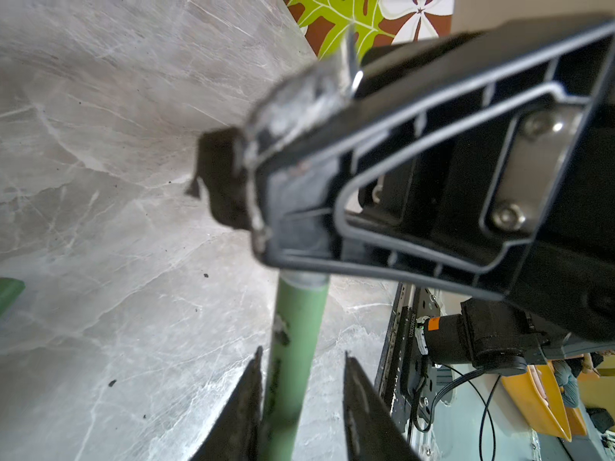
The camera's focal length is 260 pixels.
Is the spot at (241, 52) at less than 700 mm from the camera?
Yes
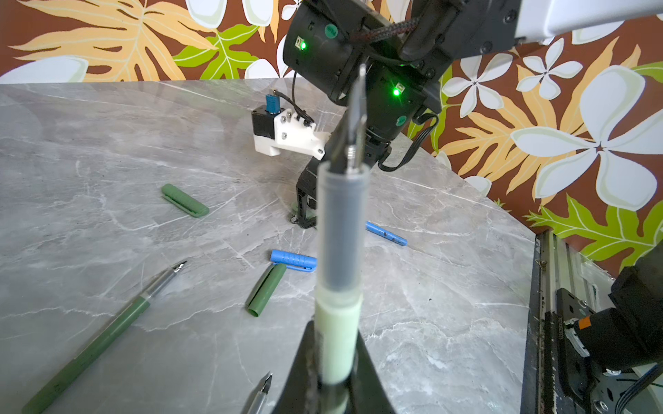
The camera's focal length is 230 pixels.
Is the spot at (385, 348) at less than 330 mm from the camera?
Yes
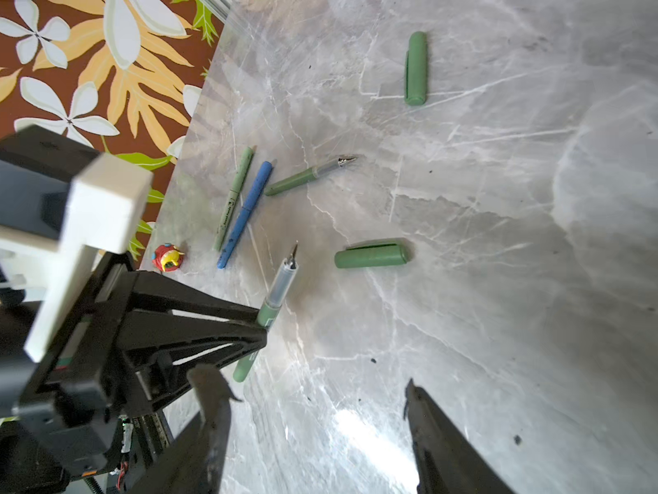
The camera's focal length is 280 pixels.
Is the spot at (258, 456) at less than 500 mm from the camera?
Yes
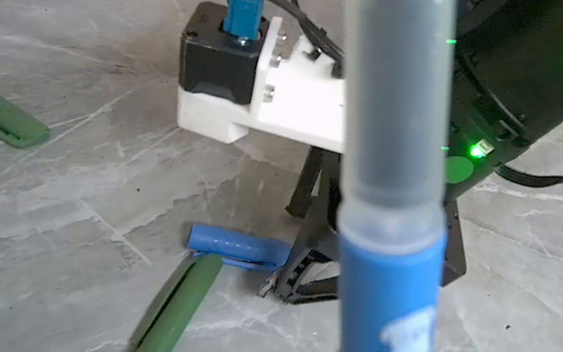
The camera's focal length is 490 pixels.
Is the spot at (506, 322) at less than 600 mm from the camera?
Yes
